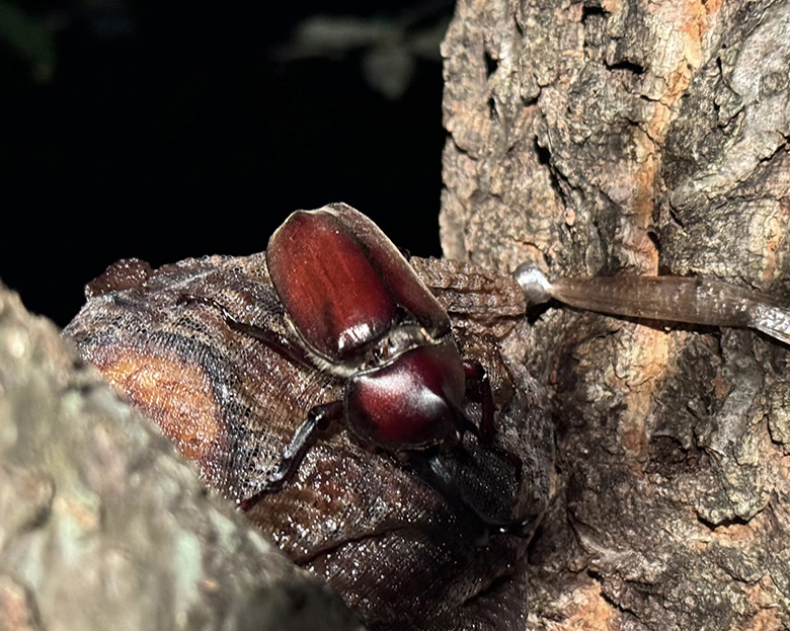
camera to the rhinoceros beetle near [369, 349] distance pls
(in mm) 199
